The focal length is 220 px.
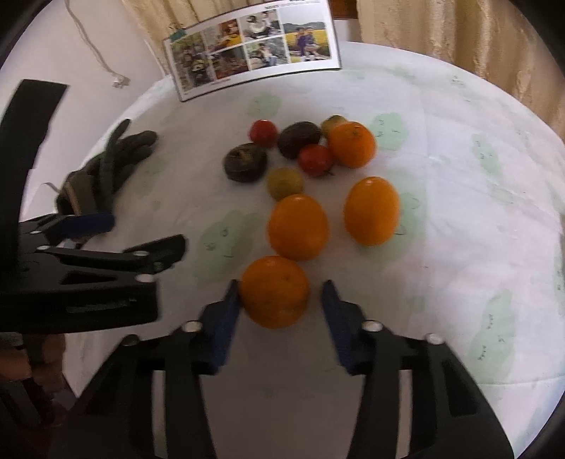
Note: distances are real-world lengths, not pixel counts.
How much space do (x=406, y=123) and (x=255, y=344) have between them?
24.7 cm

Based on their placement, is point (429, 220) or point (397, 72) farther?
point (397, 72)

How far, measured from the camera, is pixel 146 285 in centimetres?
6.8

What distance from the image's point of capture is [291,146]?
0.165 metres

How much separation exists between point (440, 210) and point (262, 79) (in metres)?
0.324

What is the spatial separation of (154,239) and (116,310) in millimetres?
131

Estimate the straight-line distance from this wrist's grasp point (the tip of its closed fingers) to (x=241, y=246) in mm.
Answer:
47

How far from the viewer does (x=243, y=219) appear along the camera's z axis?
0.166 meters

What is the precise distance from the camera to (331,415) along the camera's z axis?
0.090 meters

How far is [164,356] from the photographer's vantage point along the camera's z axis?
0.058 metres

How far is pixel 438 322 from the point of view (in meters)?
0.100

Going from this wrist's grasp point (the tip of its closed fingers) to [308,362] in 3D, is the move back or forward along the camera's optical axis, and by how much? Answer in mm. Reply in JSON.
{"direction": "back", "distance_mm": 19}

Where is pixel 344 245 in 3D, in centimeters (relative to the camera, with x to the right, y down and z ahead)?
(4.2, 0.9, 13.9)

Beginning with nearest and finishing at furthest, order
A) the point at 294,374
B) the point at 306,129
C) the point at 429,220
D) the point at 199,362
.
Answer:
1. the point at 199,362
2. the point at 294,374
3. the point at 429,220
4. the point at 306,129

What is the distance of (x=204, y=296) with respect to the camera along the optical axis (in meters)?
0.143

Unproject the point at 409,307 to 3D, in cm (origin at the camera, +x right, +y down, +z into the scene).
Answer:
(7.9, 4.6, 11.0)

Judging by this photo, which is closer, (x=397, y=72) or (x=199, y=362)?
(x=199, y=362)

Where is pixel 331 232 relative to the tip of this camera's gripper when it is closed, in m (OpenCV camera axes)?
(0.034, -0.036, 0.016)

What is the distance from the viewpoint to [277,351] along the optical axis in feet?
0.382

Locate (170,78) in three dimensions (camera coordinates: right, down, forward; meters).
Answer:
(-0.330, -0.461, 0.473)

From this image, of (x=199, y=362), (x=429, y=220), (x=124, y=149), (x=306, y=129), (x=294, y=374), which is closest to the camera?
(x=199, y=362)

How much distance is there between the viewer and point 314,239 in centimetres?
12.1

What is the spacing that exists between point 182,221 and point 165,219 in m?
0.024

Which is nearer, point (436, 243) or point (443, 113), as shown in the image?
point (436, 243)

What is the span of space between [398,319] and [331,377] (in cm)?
5.3

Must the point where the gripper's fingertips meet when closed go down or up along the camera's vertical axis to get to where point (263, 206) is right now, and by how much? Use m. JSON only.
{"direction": "up", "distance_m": 0.056}
